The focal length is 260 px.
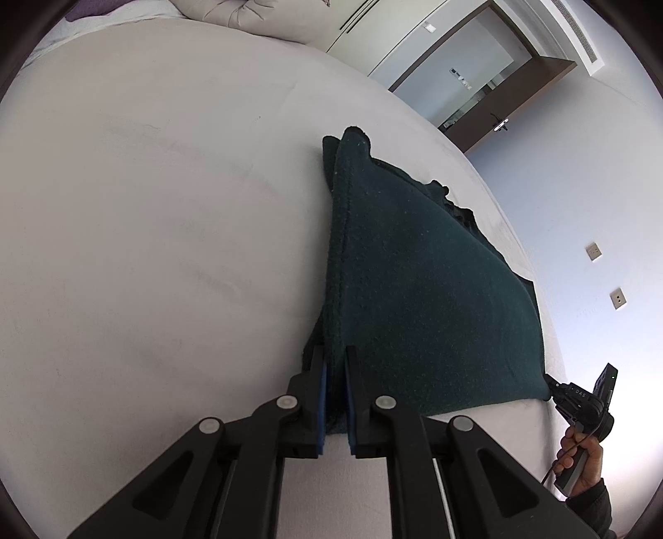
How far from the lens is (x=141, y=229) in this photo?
0.325 feet

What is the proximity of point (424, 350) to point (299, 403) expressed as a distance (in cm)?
10.3

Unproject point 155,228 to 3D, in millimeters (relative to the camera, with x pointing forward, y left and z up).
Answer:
(104, 88, 30)

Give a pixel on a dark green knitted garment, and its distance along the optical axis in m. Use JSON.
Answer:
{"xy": [414, 282], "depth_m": 0.170}

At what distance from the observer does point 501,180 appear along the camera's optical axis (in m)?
1.54

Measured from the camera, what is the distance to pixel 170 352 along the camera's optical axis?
86 mm

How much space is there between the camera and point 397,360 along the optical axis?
0.454 feet

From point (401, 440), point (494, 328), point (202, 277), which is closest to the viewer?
point (401, 440)

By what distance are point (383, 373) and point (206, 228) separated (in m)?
0.12

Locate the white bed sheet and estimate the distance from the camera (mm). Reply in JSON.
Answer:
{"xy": [145, 228], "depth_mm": 101}

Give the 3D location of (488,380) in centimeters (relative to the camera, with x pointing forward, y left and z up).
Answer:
(18.1, -13.9, -8.2)

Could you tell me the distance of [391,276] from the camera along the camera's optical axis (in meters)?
0.16

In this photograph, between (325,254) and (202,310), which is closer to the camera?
(202,310)

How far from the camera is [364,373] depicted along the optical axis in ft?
0.32

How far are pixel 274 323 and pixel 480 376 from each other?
171mm

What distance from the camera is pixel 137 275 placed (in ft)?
0.29

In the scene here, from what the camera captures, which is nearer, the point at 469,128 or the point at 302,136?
the point at 302,136

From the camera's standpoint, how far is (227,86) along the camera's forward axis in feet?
0.69

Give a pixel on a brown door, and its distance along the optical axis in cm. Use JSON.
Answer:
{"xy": [506, 108], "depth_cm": 138.9}

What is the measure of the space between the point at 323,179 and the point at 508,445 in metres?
0.32
